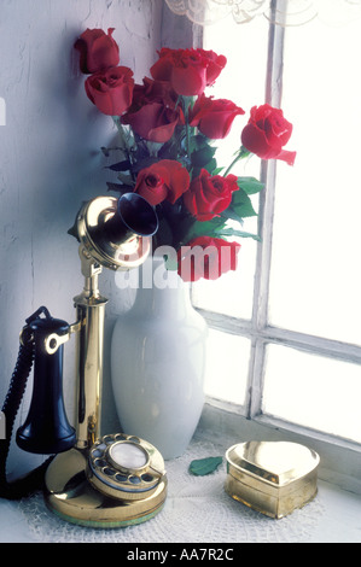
In this image, the depth of the brass telephone stem is roughly 952 mm.
The heart-shaped brass box @ 272,475 is at a depth of 924 mm.
Straight-line distance, the white lace doily @ 184,513 to the bouquet of red roses @ 181,147: 376 mm.
From where the picture was taken, the white ceramic vase is about 990 mm away.
The camera sees the window pane @ 244,97 at a depth of 1052 mm.
Relative to the camera, the bouquet of red roses sits at a depth of 974 mm.
In camera coordinates, the white lace doily has a depth of 937 mm.
By my estimate, the spot at 31,185 is 956 mm from the camera.
